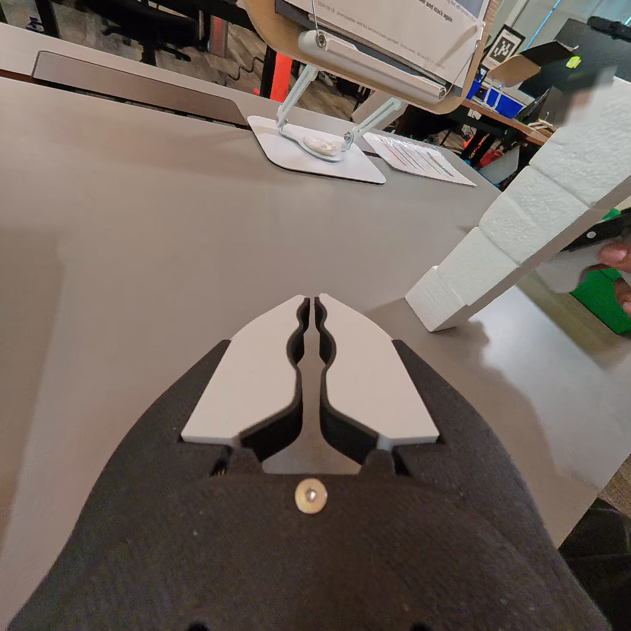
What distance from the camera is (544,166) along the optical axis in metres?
0.169

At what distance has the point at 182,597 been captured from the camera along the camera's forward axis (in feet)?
0.127

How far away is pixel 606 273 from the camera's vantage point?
0.407 meters

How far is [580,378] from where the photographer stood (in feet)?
1.027

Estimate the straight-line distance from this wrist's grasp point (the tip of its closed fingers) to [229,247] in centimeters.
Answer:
14.4

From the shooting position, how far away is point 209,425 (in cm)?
6.7

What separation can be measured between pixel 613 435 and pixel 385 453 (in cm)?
36.7

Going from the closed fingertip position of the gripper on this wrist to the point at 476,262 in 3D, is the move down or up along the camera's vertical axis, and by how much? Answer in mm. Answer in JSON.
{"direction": "up", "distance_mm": 34}

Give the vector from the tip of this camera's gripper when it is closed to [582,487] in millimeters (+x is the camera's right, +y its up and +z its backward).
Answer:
(222, -151, -74)

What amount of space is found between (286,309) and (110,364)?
0.403 feet

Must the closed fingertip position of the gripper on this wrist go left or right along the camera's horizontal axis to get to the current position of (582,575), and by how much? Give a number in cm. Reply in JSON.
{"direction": "right", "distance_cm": 22.1}

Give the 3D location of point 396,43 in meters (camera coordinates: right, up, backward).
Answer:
(0.095, 0.319, -0.311)

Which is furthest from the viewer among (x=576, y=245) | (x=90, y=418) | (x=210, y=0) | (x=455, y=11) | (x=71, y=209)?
(x=210, y=0)

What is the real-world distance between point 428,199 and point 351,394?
1.749 feet

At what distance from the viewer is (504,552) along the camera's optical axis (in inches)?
1.70

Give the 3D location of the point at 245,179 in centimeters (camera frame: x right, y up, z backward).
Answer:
(-8.8, 16.9, -33.1)

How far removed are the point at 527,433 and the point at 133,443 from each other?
0.296 meters

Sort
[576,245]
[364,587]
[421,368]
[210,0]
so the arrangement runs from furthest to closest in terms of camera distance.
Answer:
1. [210,0]
2. [576,245]
3. [421,368]
4. [364,587]

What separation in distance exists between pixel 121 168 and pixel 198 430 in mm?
314

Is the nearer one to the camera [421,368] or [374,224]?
[421,368]

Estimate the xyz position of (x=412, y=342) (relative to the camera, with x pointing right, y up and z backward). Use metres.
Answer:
(0.093, -0.026, -0.255)

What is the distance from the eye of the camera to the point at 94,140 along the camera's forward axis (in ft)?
0.911

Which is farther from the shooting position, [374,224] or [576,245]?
[374,224]

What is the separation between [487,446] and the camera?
0.062 metres

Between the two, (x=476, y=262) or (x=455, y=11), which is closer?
(x=476, y=262)

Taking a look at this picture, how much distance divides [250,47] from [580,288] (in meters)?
5.360

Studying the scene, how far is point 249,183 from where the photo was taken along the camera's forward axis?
0.330m
